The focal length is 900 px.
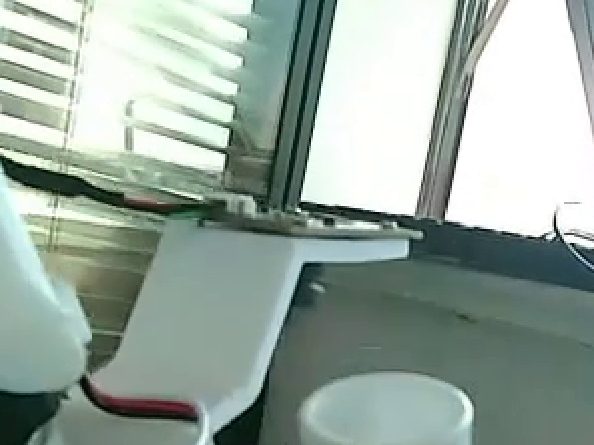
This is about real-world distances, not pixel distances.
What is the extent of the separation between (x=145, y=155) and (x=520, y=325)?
361mm

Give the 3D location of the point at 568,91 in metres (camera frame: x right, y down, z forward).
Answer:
(0.315, -0.155, 1.041)

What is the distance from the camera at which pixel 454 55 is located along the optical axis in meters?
0.92

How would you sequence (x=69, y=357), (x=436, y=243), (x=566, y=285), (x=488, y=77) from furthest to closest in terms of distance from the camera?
(x=488, y=77) > (x=436, y=243) > (x=566, y=285) > (x=69, y=357)

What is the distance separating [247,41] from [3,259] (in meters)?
0.72

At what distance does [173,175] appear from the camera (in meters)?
0.80

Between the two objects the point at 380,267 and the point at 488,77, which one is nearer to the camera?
the point at 380,267

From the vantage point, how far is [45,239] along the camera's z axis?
741 millimetres

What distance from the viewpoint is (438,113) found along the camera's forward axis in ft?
3.02

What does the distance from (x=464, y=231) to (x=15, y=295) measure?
483mm

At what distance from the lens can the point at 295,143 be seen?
813 millimetres

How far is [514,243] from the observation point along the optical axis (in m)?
0.55

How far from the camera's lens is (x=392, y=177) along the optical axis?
896 millimetres

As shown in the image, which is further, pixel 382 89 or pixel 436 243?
pixel 382 89

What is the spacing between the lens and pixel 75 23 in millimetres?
732

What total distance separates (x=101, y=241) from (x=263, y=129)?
0.560ft

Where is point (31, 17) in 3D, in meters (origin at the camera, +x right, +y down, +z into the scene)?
(-0.188, -0.146, 0.713)

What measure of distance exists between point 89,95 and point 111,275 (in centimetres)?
14.4

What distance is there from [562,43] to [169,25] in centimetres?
47.0

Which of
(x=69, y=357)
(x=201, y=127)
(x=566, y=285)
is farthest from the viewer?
(x=201, y=127)

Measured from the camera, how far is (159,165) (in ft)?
2.59

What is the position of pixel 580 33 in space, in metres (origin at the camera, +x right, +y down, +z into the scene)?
(0.318, -0.215, 1.011)

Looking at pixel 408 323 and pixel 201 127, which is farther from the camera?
pixel 201 127
